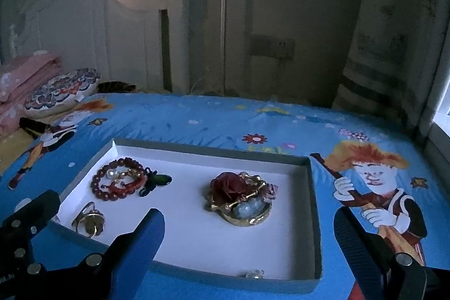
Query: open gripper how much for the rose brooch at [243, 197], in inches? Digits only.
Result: 2.9
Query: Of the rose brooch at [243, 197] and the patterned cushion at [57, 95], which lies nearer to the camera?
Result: rose brooch
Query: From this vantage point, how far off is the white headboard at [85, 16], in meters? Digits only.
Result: 0.841
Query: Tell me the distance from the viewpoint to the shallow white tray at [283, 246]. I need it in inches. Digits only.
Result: 9.0
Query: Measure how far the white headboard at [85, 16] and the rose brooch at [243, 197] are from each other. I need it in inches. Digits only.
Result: 49.3
